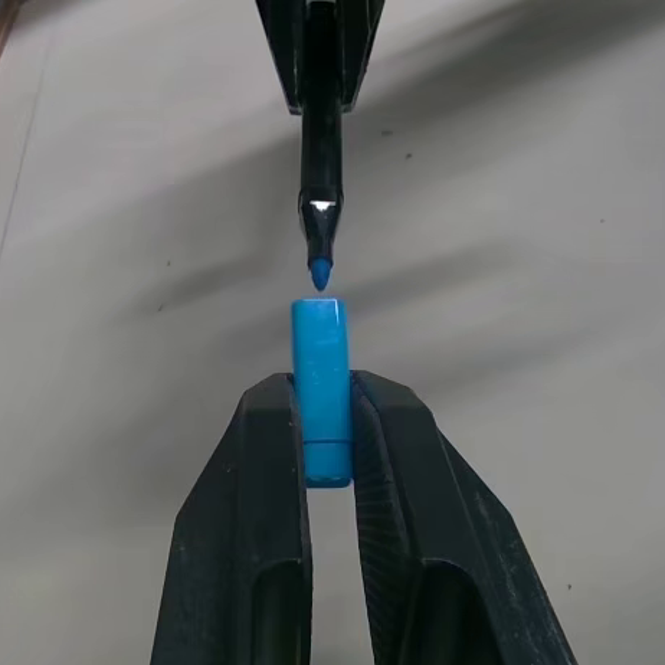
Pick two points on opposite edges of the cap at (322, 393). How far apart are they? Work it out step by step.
Physical span ≈ 3.2 cm
Endpoints: (318, 299), (326, 486)
Apparent span = √((326 - 318)² + (486 - 299)²) = 187 px
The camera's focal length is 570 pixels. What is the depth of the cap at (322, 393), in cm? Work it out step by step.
Distance = focal length · physical span / apparent span = 570 · 3.2 / 187 = 9.8 cm
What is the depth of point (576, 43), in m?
0.227
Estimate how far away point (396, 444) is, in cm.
7.4
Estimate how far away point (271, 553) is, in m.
0.060
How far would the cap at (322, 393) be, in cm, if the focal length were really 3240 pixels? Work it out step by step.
Distance = focal length · physical span / apparent span = 3240 · 3.2 / 187 = 55.4 cm
